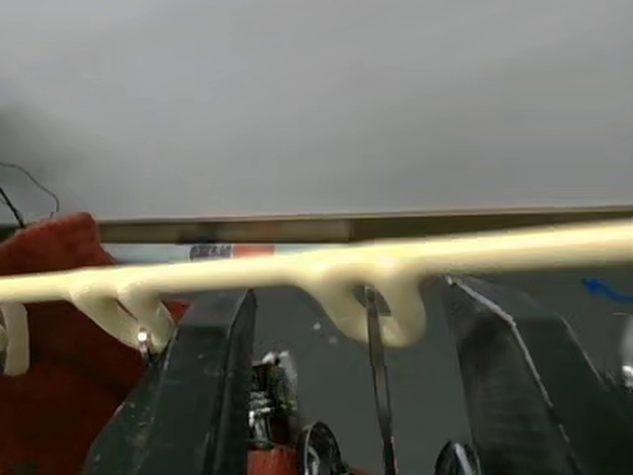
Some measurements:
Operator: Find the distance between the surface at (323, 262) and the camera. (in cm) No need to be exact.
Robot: 9
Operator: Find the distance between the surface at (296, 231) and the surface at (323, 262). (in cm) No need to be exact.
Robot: 109
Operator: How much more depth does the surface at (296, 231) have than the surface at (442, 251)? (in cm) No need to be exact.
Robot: 109
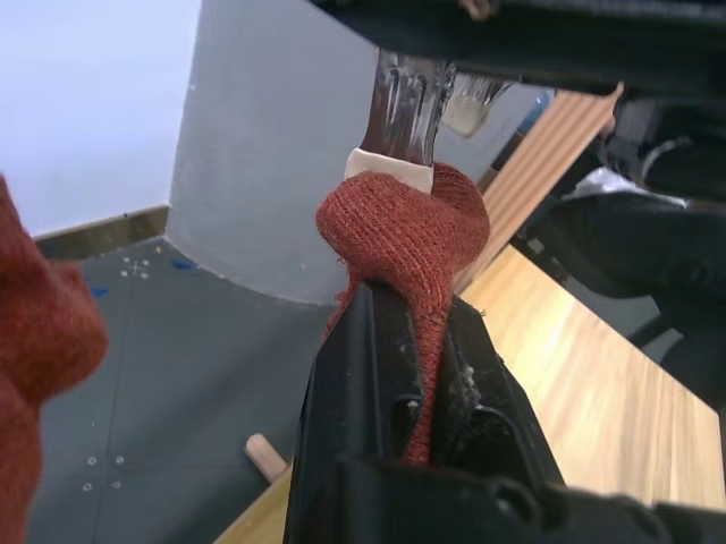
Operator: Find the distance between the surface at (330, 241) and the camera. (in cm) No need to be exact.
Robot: 9
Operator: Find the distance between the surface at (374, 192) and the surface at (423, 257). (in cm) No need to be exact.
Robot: 2
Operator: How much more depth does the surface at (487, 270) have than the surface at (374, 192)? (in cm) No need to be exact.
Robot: 43
